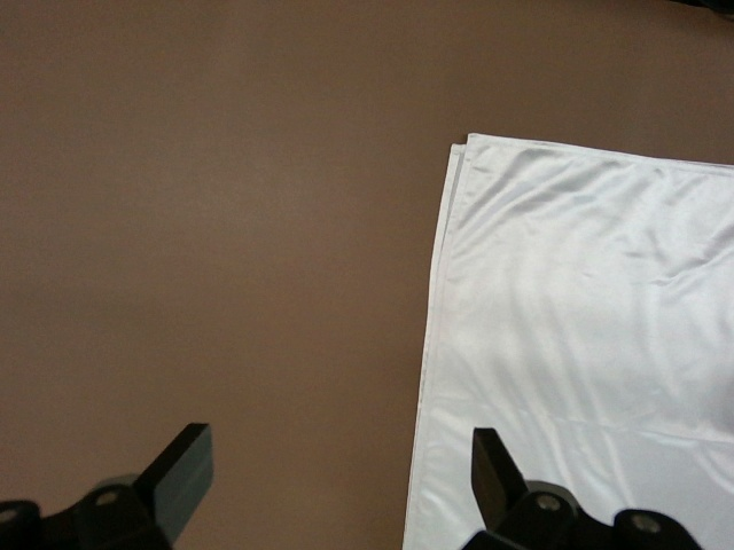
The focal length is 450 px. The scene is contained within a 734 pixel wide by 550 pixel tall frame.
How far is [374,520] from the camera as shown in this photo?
595 millimetres

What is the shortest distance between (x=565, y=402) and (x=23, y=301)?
0.73m

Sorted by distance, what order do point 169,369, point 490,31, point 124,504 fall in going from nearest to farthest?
point 124,504 → point 490,31 → point 169,369

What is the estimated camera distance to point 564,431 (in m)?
0.58

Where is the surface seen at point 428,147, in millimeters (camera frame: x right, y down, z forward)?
(73, -167, 558)

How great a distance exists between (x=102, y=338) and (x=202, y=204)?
0.22 metres

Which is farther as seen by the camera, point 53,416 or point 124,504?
point 53,416

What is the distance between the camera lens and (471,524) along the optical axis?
1.943ft

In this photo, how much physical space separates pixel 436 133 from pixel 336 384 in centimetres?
34.6

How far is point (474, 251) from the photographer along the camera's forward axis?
1.847 feet

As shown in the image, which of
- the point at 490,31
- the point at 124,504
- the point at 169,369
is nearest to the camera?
the point at 124,504

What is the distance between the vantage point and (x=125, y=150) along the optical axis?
569 mm

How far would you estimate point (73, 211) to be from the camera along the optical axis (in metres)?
0.58

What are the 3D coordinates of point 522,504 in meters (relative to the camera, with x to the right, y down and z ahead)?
(0.036, 0.053, 0.105)

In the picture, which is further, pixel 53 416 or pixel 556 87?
pixel 53 416

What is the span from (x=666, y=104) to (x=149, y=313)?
70.8 cm

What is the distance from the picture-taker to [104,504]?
0.10m

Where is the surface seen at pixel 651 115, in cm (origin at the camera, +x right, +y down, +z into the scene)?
(34.9, -20.4, 54.5)

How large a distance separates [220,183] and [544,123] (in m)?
0.41

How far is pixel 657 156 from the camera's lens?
54.8 centimetres

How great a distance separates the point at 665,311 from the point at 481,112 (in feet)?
1.13

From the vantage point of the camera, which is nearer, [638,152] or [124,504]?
[124,504]

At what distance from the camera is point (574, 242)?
0.56 m
